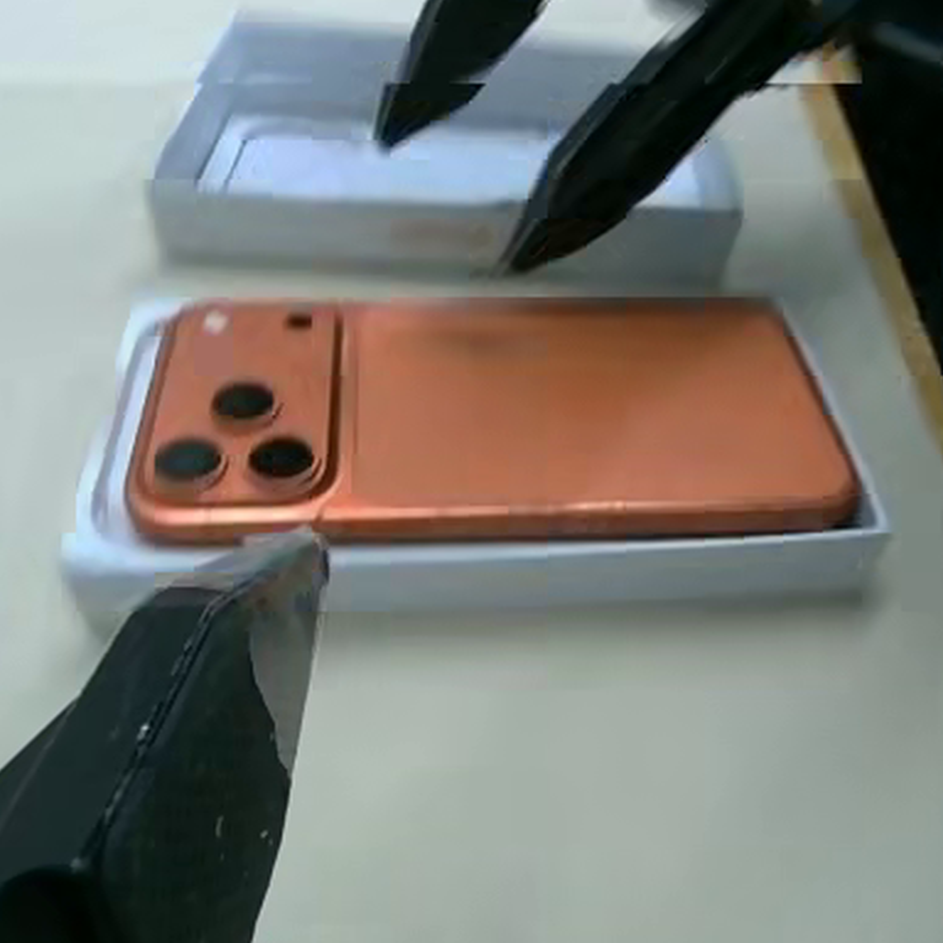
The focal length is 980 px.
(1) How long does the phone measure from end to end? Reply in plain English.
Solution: In the real world, the longest dimension of the phone is about 15.3 cm.
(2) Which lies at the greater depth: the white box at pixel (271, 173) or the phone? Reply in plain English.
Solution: Looking at the white box at pixel (271, 173) and the phone, the one further back is the white box.
